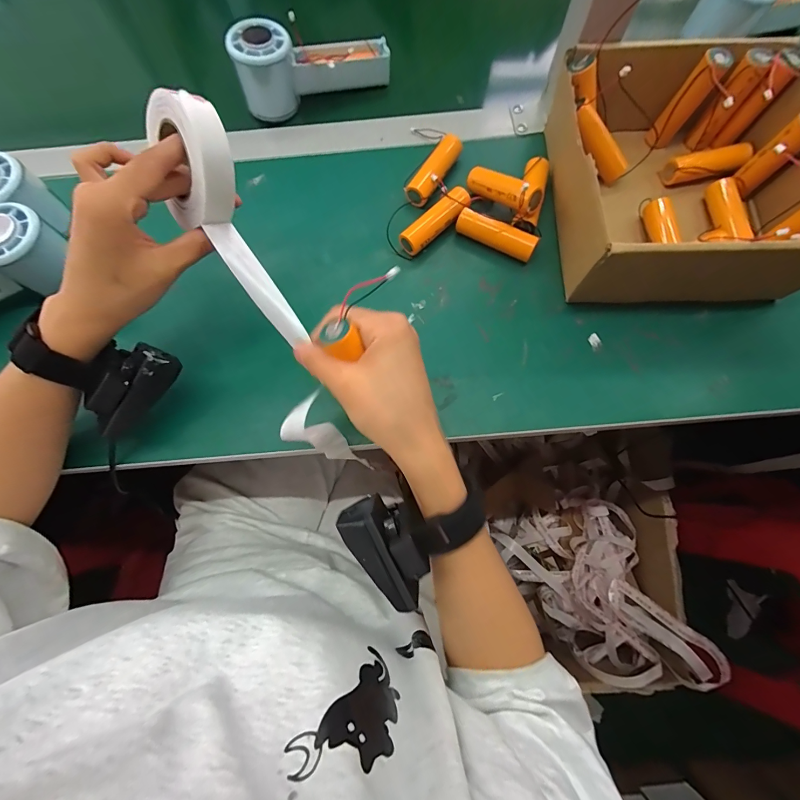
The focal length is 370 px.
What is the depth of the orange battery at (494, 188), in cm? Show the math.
Endpoints: (467, 175), (523, 197)
True span ≈ 5.4 cm
Span in the image = sqrt((523 - 467)^2 + (197 - 175)^2) = 60 px
Distance from the camera = focal length * true span / span in the image = 370 * 5.4 / 60 = 33.3 cm
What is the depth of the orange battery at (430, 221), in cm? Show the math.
Endpoints: (403, 248), (468, 192)
True span ≈ 7.8 cm
Span in the image = sqrt((468 - 403)^2 + (248 - 192)^2) = 86 px
Distance from the camera = focal length * true span / span in the image = 370 * 7.8 / 86 = 33.6 cm
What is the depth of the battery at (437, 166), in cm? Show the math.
Endpoints: (458, 137), (410, 202)
True span ≈ 7.6 cm
Span in the image = sqrt((458 - 410)^2 + (202 - 137)^2) = 81 px
Distance from the camera = focal length * true span / span in the image = 370 * 7.6 / 81 = 34.7 cm
